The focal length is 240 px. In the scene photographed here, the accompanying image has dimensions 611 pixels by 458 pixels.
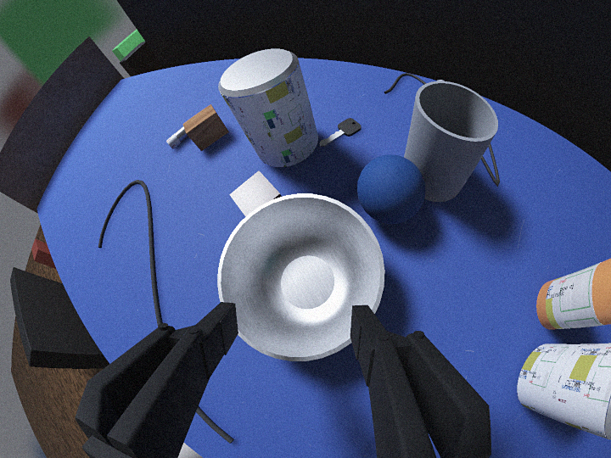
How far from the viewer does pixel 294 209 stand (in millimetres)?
201

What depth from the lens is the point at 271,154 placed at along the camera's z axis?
9.34 inches

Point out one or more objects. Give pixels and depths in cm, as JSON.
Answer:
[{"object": "can", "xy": [271, 106], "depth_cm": 17.8}, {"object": "cube", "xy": [254, 193], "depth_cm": 21.4}, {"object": "key", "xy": [344, 130], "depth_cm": 26.1}, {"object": "mug", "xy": [442, 147], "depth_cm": 14.7}, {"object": "ball", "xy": [391, 189], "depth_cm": 16.8}, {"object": "bowl", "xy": [300, 276], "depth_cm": 21.1}]

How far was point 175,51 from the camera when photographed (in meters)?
0.64

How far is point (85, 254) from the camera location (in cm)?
29.8

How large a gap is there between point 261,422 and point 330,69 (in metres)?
0.45

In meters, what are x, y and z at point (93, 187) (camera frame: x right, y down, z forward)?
(-0.431, -0.084, 0.358)

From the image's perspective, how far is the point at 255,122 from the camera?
0.635 feet

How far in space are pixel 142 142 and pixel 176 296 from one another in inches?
12.04

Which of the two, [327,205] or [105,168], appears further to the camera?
[105,168]

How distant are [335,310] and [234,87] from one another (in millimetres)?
200

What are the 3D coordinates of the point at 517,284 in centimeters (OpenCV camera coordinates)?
(20.2, 5.3, 16.6)

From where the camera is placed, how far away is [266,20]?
44.7 centimetres

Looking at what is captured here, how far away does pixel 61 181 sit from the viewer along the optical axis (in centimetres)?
43.8

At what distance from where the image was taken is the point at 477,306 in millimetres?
171

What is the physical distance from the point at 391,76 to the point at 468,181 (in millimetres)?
192

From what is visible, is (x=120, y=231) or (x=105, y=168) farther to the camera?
(x=105, y=168)

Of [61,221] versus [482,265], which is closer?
[482,265]
